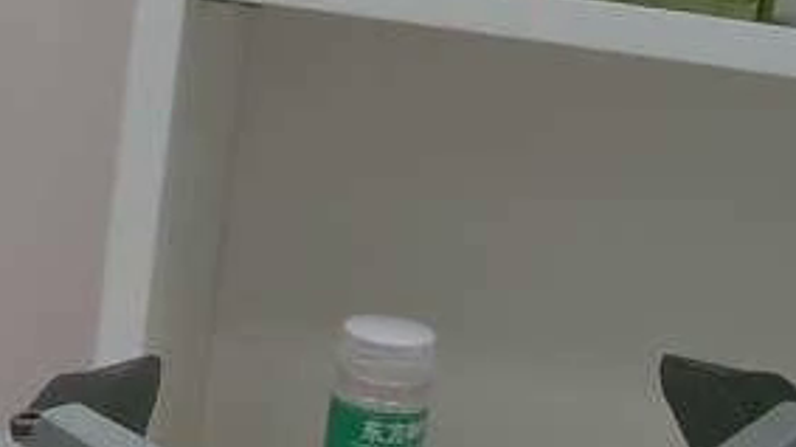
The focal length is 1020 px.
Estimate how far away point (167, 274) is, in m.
0.400
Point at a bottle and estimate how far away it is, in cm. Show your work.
Pixel: (386, 350)
Opposite edges: (333, 390), (425, 401)
Apparent size = √((425 − 333)² + (401 − 390)²) = 93 px
Physical size ≈ 3.5 cm
Depth = focal length × physical size / apparent size = 1020 × 3.5 / 93 = 38.4 cm
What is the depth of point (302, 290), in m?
0.576
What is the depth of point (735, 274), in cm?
57.2
